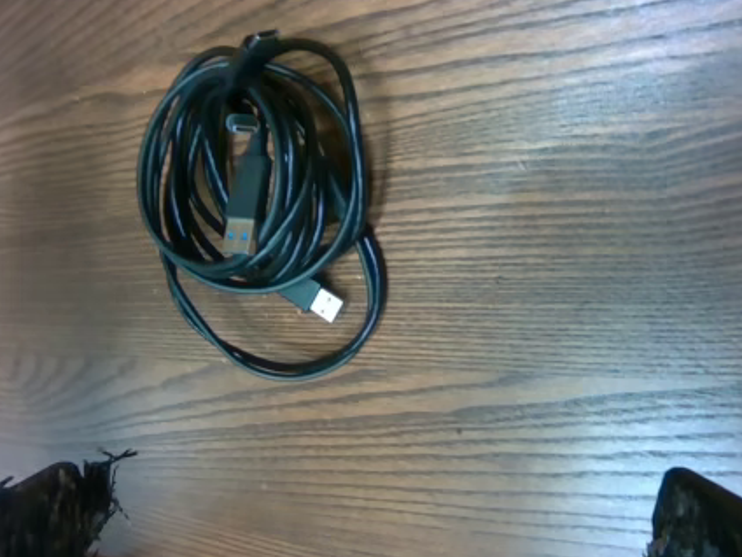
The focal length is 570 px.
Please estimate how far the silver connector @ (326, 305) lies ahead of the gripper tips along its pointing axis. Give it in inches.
6.5 in
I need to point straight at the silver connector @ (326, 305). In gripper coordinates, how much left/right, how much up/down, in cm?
left: 2.7 cm, down: 4.7 cm
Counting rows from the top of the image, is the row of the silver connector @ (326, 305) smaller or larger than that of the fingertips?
smaller
